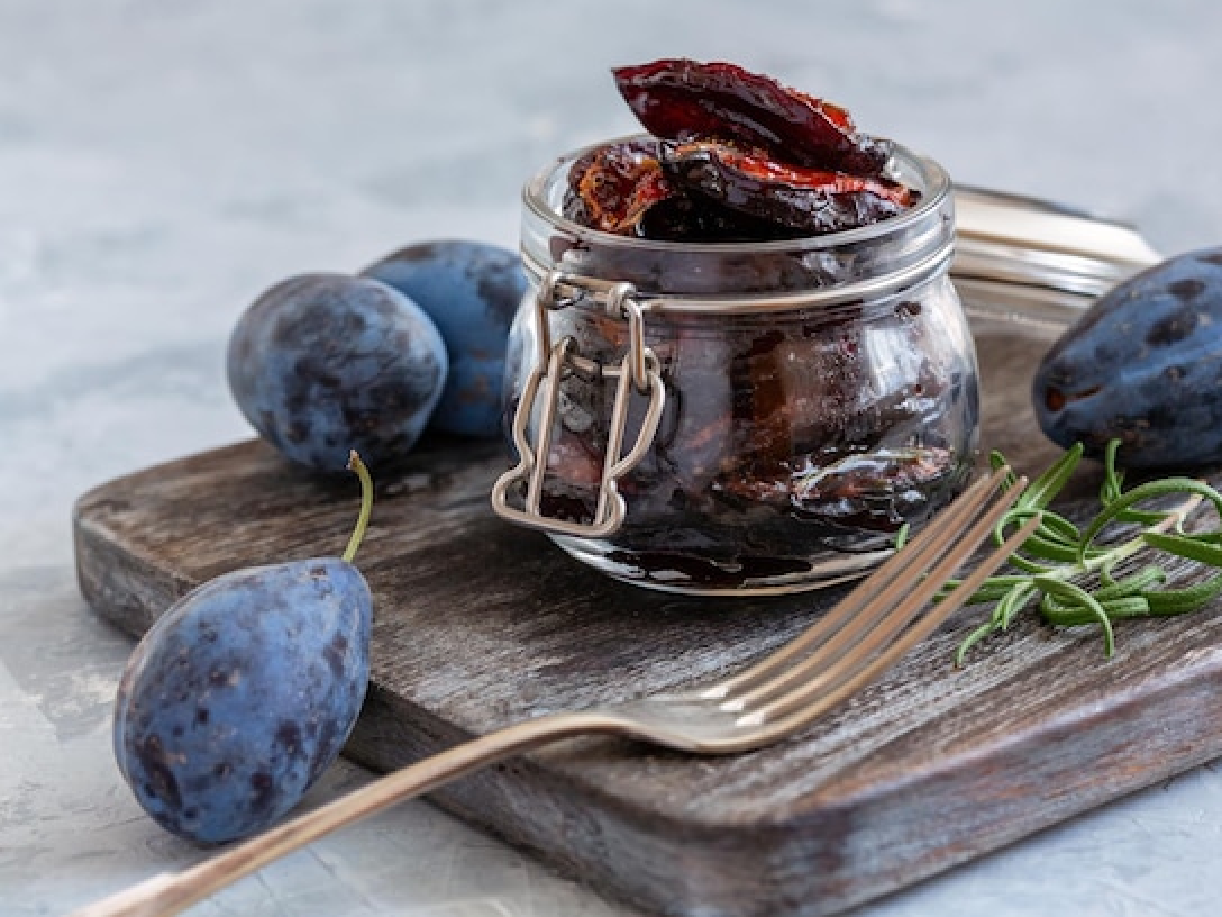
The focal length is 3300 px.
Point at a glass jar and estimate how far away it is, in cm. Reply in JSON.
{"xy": [740, 394], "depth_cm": 54.0}
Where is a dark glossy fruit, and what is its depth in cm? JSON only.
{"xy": [248, 691], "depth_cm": 50.8}
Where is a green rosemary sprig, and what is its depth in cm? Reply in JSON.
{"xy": [1106, 545], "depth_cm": 58.7}
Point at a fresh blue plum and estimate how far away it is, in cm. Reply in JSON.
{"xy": [1196, 360], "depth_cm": 60.7}
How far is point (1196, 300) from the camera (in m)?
0.613
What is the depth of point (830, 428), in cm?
54.2
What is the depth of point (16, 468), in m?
0.705
